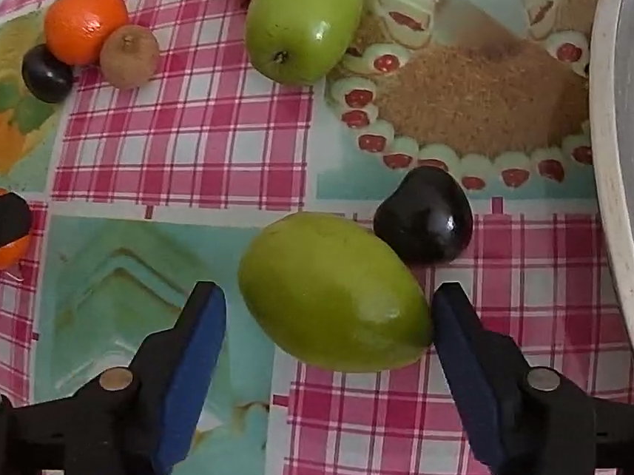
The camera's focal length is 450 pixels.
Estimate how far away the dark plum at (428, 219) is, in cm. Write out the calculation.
Actual span ≈ 2.5 cm
Edge pixels: (397, 188), (462, 253)
Span in pixels = √((462 − 397)² + (253 − 188)²) = 92 px
Depth = focal length × actual span / span in pixels = 450 × 2.5 / 92 = 12.2 cm
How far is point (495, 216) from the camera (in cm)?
12.9
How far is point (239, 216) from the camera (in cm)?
15.0
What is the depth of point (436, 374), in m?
0.120
